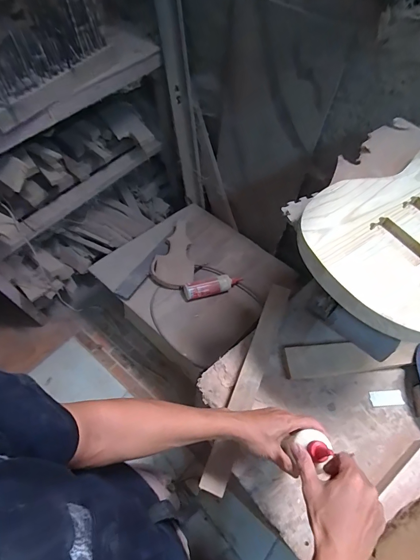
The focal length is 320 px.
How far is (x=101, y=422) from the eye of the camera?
0.395 metres

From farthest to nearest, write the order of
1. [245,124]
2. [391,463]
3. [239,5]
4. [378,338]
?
[245,124], [239,5], [391,463], [378,338]

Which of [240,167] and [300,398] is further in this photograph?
[240,167]

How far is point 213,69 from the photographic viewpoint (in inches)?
47.30

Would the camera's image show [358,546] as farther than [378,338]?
No

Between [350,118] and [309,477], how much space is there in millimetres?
982

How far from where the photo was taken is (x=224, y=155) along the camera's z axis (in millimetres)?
1397

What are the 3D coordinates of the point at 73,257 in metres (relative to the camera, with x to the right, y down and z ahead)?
(-0.607, -0.098, 1.422)

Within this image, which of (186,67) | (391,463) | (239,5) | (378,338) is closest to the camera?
(378,338)

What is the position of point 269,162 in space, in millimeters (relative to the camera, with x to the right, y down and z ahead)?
(238, -471, 1280)

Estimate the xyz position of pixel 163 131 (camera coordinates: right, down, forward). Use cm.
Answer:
(-19.5, -62.5, 135.1)

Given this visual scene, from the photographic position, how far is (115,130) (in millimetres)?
1239

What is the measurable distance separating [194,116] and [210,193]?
0.332 meters

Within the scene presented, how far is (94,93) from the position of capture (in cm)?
101.1

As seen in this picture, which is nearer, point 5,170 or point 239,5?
point 5,170

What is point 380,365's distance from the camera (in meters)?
0.733

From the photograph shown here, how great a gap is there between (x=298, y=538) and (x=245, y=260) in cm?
100.1

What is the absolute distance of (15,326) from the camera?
1.469m

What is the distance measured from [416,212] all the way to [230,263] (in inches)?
32.86

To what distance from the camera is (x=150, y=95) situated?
1185mm

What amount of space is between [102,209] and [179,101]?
56.1 cm

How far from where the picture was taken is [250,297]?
1.224 m

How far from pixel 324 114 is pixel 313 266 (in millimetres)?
716
